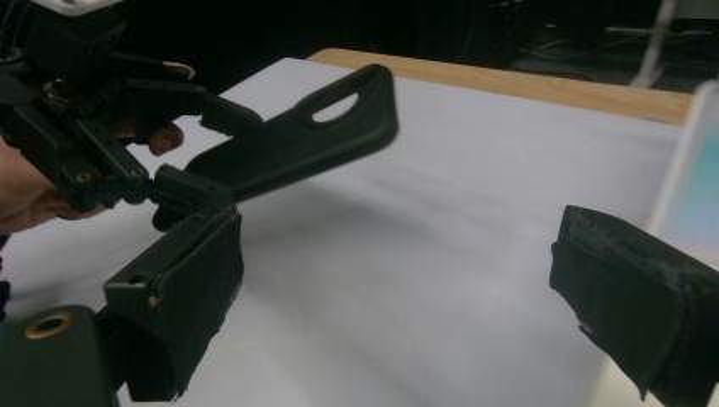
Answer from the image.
Between the surface at <643, 55> and the surface at <219, 189>, the one more in the foreground is the surface at <219, 189>.
The distance from the camera to the surface at <229, 21> is 113.0 cm.
As far as I can tell, the raised case at <297, 141> is 20.9 cm from the camera.
The camera sees the surface at <624, 365> at a depth of 7.3 cm.
Out of the surface at <348, 195> and the surface at <87, 116>, closest to the camera is the surface at <87, 116>.
The surface at <489, 365> has a depth from the camera of 21.1 cm.
